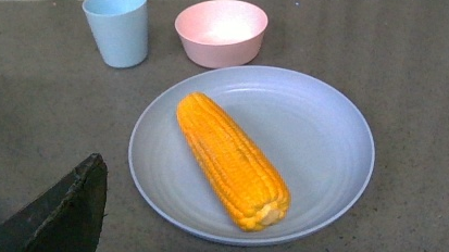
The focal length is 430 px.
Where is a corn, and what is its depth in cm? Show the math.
Location: (246, 181)
Edges: (205, 175), (255, 144)
Span in the image = √((255 - 205)² + (175 - 144)²) = 59 px
Physical span ≈ 4.9 cm
Depth = focal length × physical span / span in the image = 430 × 4.9 / 59 = 35.7 cm
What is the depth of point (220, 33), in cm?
61.3
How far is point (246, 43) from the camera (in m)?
0.529
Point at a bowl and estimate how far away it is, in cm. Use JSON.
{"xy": [222, 32], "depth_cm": 61.3}
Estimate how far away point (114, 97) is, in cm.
50.3
